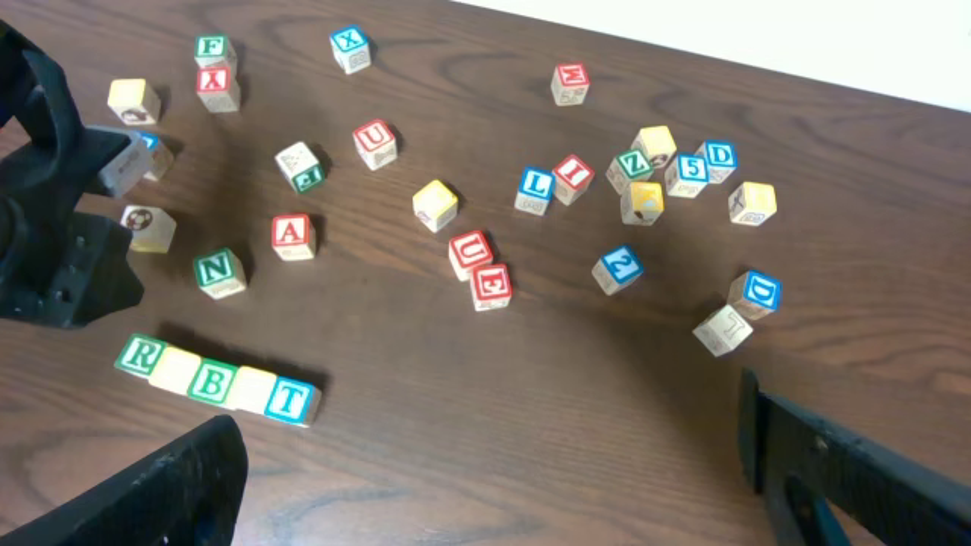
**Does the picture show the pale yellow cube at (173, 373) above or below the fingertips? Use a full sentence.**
The pale yellow cube at (173, 373) appears above the fingertips in the picture.

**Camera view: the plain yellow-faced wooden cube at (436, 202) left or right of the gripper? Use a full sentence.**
From the hand's current position, the plain yellow-faced wooden cube at (436, 202) is to the left.

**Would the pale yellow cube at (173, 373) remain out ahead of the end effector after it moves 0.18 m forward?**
yes

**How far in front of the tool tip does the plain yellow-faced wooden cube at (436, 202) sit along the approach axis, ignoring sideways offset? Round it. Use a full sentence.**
Counting only the direction the gripper points, the plain yellow-faced wooden cube at (436, 202) is ahead of the jaw tips by 14 in.

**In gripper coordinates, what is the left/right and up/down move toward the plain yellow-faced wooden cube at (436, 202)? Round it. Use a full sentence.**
The sideways and vertical offset from the gripper's axis to the plain yellow-faced wooden cube at (436, 202) is 2 in to the left and 2 in down.

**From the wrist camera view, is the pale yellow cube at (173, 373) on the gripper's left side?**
yes

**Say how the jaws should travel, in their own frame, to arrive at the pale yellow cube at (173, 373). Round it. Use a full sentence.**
Measured from the fingertips in the gripper's frame, the pale yellow cube at (173, 373) lies 9 in to the left, 6 in down and 9 in forward.

